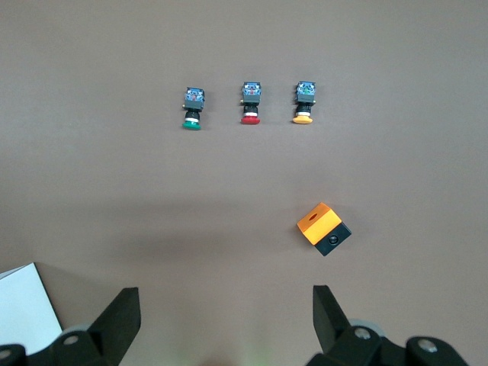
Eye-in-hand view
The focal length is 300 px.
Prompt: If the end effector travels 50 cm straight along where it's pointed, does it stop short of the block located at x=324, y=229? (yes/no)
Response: no

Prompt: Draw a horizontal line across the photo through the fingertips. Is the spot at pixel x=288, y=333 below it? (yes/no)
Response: yes

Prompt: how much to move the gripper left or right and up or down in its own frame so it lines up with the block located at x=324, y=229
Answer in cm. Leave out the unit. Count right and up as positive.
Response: (16.4, -7.2)

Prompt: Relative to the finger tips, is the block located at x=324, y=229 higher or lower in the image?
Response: higher

